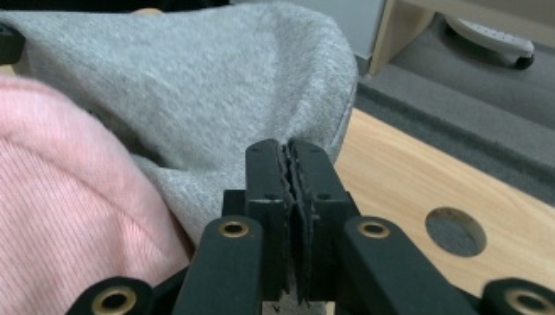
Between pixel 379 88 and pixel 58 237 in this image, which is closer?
pixel 58 237

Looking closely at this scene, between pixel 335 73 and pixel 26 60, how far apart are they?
17.0 centimetres

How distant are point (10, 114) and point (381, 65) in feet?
5.06

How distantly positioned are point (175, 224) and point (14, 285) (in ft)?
0.16

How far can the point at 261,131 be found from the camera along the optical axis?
172 mm

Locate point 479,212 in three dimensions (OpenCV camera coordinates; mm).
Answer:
(182, 49, 345)

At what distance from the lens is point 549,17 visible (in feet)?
3.47

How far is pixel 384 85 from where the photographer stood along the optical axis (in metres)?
1.46

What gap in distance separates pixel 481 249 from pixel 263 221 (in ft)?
0.99

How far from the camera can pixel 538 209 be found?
1.153ft

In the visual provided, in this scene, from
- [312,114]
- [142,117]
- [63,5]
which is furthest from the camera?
[63,5]

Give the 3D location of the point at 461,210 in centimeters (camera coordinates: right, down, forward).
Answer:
(16.6, 4.8, 34.6)

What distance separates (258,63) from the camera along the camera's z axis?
0.20 meters

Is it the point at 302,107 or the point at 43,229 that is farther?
the point at 302,107

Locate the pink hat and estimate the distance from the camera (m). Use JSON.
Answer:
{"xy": [21, 190], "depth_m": 0.107}

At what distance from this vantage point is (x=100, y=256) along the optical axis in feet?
0.38

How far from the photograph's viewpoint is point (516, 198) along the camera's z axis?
35.8cm

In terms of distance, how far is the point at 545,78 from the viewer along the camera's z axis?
1532mm
